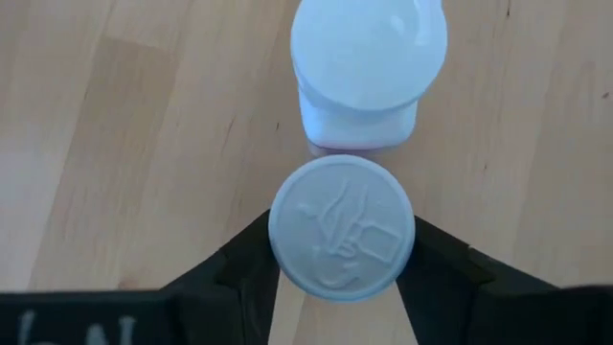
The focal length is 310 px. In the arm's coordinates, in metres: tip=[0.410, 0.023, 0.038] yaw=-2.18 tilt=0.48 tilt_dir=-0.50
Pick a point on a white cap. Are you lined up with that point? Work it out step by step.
White cap: pixel (341, 223)
Going straight down, the gripper lands at: (335, 225)
Error right in the image ~ 0.000 m
Error up in the image ~ 0.002 m
Image right, in the arm's axes = (cos(yaw), sin(yaw)) = (cos(-2.18), sin(-2.18)) = (-0.572, -0.820)
Image up, in the arm's axes = (-sin(yaw), cos(yaw)) = (0.820, -0.572)
Move = error right * image right + error up * image up = 0.000 * (-0.572, -0.820) + 0.002 * (0.820, -0.572) = (0.002, -0.001) m
Goal = tip + move = (0.410, 0.023) + (0.002, -0.001) = (0.412, 0.022) m
Length of the move = sqrt(0.002**2 + (-0.001)**2) = 0.002 m
Lined up (within 0.02 m)? 0.002 < 0.02, so yes
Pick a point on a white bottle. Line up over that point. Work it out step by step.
White bottle: pixel (369, 43)
Going straight down, the gripper lands at: (335, 225)
Error right in the image ~ 0.007 m
Error up in the image ~ 0.044 m
Image right, in the arm's axes = (cos(yaw), sin(yaw)) = (cos(-2.18), sin(-2.18)) = (-0.572, -0.820)
Image up, in the arm's axes = (-sin(yaw), cos(yaw)) = (0.820, -0.572)
Move = error right * image right + error up * image up = 0.007 * (-0.572, -0.820) + 0.044 * (0.820, -0.572) = (0.032, -0.031) m
Goal = tip + move = (0.410, 0.023) + (0.032, -0.031) = (0.442, -0.008) m
Length of the move = sqrt(0.032**2 + (-0.031)**2) = 0.045 m
Lined up to begin with (within 0.02 m)? 0.045 >= 0.02, so no
